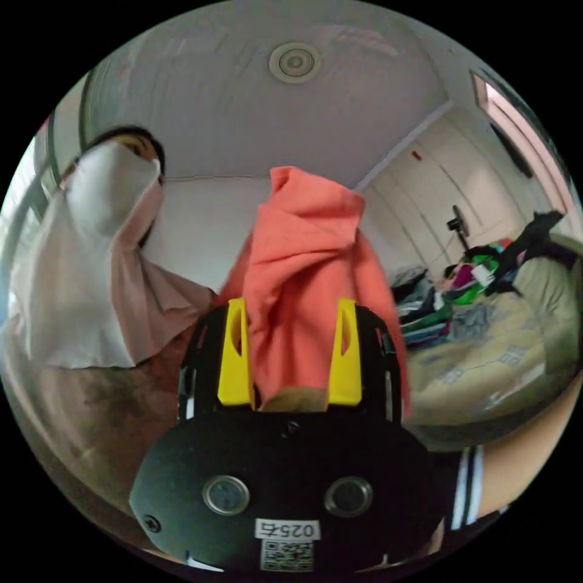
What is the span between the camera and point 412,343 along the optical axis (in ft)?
2.27
